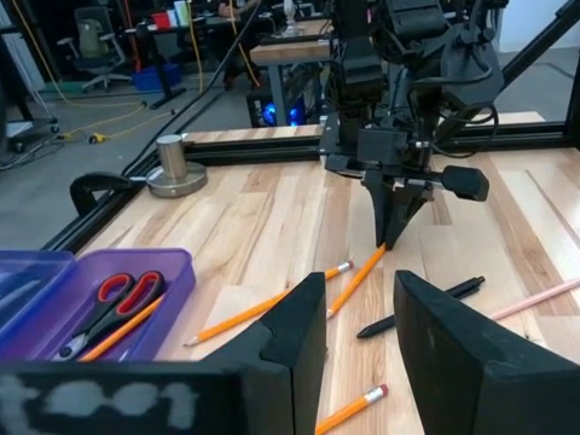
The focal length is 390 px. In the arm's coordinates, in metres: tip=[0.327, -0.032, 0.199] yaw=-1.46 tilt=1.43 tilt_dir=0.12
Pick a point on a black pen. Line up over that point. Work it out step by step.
Black pen: pixel (468, 288)
Spot straight below the gripper: below the image
Offset right in the image ~ 0.115 m
Offset up in the image ~ 0.221 m
Image right, in the arm's axes = (cos(yaw), sin(yaw)) = (cos(-1.46), sin(-1.46)) = (0.111, -0.994)
Image up, in the arm's axes = (-sin(yaw), cos(yaw)) = (0.994, 0.111)
Move = offset right * image right + offset up * image up = 0.115 * (0.111, -0.994) + 0.221 * (0.994, 0.111) = (0.232, -0.090) m
New position = tip + move = (0.327, -0.032) + (0.232, -0.090) = (0.559, -0.122) m
Distance to move = sqrt(0.232**2 + (-0.090)**2) = 0.249 m
Lined up to begin with (within 0.02 m)? 0.249 >= 0.02, so no
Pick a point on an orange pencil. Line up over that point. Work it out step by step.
Orange pencil: pixel (344, 266)
Spot straight below the gripper: below the image
Offset right in the image ~ -0.005 m
Offset up in the image ~ 0.272 m
Image right, in the arm's axes = (cos(yaw), sin(yaw)) = (cos(-1.46), sin(-1.46)) = (0.111, -0.994)
Image up, in the arm's axes = (-sin(yaw), cos(yaw)) = (0.994, 0.111)
Move = offset right * image right + offset up * image up = -0.005 * (0.111, -0.994) + 0.272 * (0.994, 0.111) = (0.270, 0.035) m
New position = tip + move = (0.327, -0.032) + (0.270, 0.035) = (0.597, 0.003) m
Distance to move = sqrt(0.270**2 + 0.035**2) = 0.272 m
Lined up to begin with (within 0.02 m)? 0.272 >= 0.02, so no
